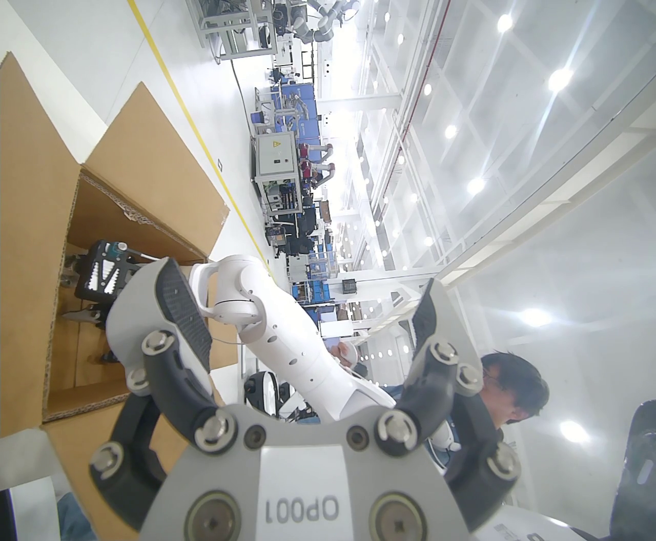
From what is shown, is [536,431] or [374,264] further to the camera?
[374,264]

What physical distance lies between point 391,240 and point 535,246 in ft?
12.484

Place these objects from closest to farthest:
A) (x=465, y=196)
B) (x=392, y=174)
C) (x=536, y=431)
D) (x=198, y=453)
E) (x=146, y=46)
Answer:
1. (x=198, y=453)
2. (x=146, y=46)
3. (x=536, y=431)
4. (x=465, y=196)
5. (x=392, y=174)

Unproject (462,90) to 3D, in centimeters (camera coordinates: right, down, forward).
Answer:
(273.3, -326.6, 425.0)

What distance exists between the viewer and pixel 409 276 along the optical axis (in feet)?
18.715

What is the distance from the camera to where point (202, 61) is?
244.9 centimetres

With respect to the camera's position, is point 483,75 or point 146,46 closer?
point 146,46

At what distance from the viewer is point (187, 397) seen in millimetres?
72

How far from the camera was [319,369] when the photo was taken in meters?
0.421

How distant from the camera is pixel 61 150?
195 mm

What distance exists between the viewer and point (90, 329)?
0.342 meters

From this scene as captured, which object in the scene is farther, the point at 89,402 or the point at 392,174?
the point at 392,174

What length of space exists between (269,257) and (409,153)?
421.3cm

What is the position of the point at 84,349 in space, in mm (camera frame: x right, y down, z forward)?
(-324, 114, 328)

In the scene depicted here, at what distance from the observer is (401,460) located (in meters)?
0.060

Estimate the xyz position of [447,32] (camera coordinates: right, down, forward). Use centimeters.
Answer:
(261.8, -459.1, 435.3)

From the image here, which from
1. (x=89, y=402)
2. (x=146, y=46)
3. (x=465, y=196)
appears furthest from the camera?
(x=465, y=196)

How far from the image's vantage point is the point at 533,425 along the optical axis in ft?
10.465

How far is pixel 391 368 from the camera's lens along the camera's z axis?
6746mm

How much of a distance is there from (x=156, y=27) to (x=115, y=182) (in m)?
2.333

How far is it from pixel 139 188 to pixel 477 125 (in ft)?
17.454

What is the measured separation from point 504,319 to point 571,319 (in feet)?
3.776

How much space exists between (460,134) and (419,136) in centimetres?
127.5
